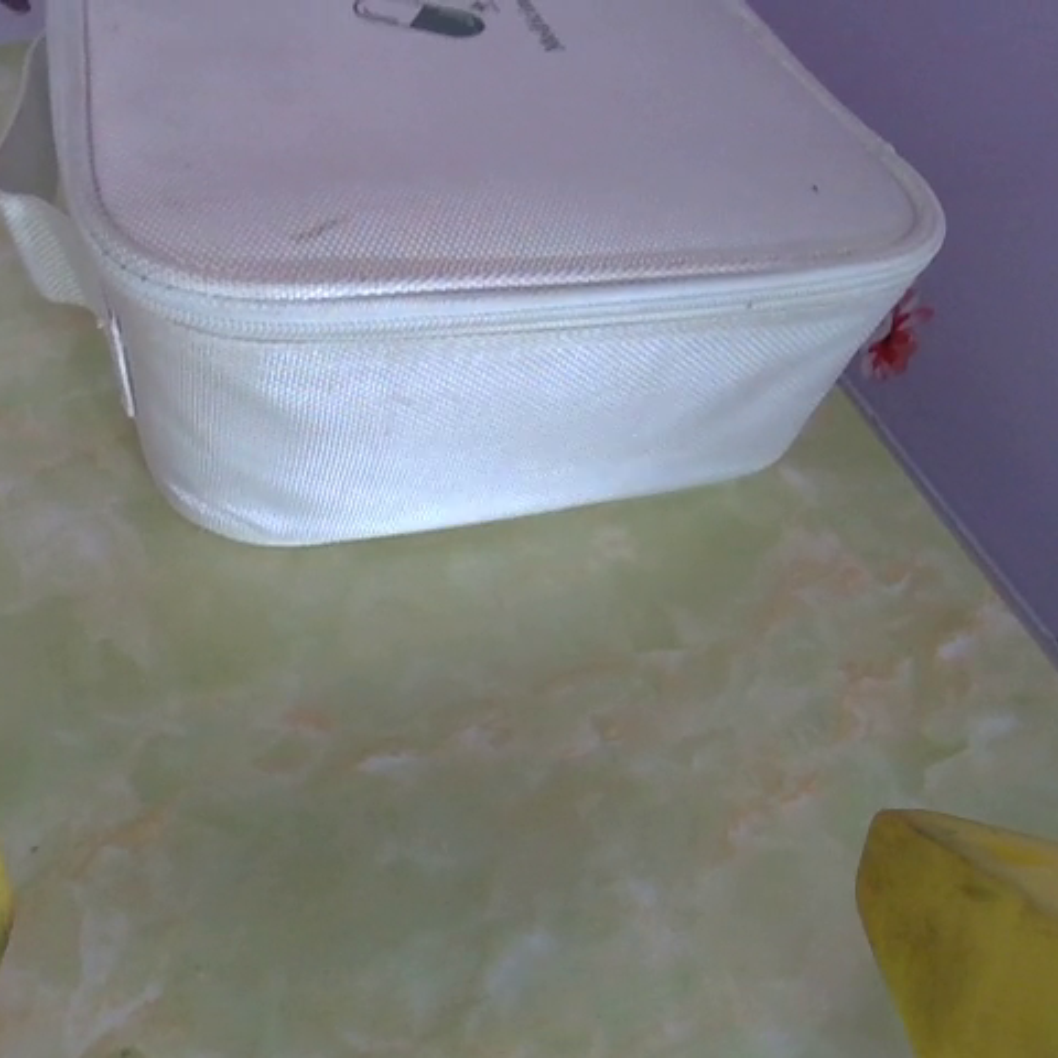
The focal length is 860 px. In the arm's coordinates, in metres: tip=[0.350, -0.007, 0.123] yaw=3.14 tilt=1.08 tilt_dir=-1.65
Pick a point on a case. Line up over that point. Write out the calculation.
Case: pixel (479, 133)
Where the gripper would land: (366, 1018)
Gap right in the image ≈ 0.019 m
Gap up in the image ≈ 0.183 m
Image right, in the arm's axes = (cos(yaw), sin(yaw)) = (cos(3.14), sin(3.14)) = (-1.000, 0.002)
Image up, in the arm's axes = (-sin(yaw), cos(yaw)) = (-0.002, -1.000)
Move = gap right × image right + gap up × image up = 0.019 × (-1.000, 0.002) + 0.183 × (-0.002, -1.000) = (-0.019, -0.183) m
Goal = tip + move = (0.350, -0.007) + (-0.019, -0.183) = (0.331, -0.190) m
Distance to move = √((-0.019)² + (-0.183)²) = 0.184 m
Already lined up (within 0.02 m)? 0.184 ≥ 0.02, so no
